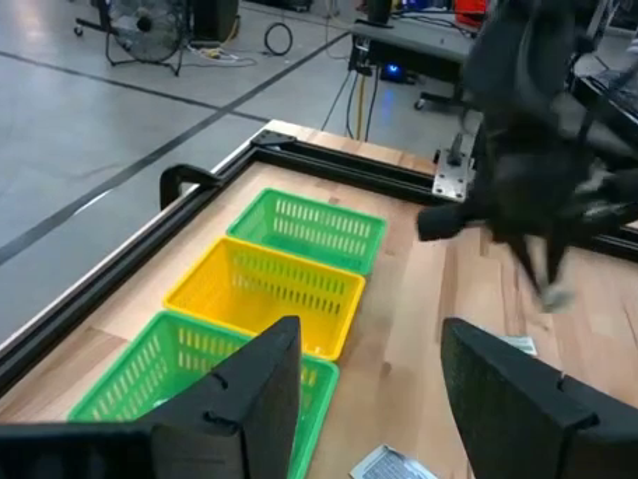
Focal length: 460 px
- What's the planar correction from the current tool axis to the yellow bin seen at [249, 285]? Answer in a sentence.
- Shift 0.099 meters left and 0.137 meters down.
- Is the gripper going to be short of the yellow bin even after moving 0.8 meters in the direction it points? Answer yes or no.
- No.
